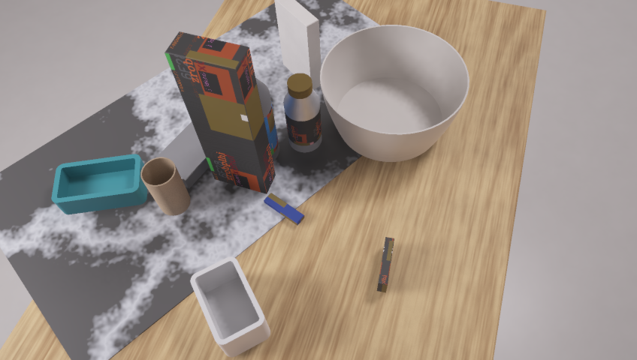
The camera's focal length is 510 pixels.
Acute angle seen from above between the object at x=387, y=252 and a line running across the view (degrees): 78
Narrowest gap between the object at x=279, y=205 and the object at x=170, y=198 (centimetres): 9
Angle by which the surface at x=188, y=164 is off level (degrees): 0
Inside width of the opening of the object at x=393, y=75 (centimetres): 18
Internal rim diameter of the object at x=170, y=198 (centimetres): 4
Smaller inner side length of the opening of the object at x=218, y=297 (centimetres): 4
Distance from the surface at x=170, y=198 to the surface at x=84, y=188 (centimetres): 14
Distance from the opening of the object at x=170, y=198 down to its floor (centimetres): 7
